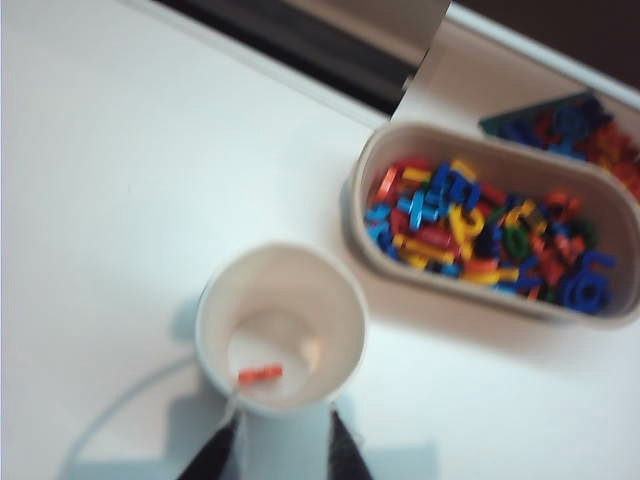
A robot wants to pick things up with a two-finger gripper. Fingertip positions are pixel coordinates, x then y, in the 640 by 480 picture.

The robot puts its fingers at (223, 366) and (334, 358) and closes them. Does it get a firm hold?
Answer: No

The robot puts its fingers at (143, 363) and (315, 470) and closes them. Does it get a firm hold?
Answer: No

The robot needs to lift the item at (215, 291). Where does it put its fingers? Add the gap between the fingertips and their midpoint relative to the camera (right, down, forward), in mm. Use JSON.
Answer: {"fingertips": [[194, 303], [348, 405]], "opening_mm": 88, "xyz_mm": [-26, 55, 217]}

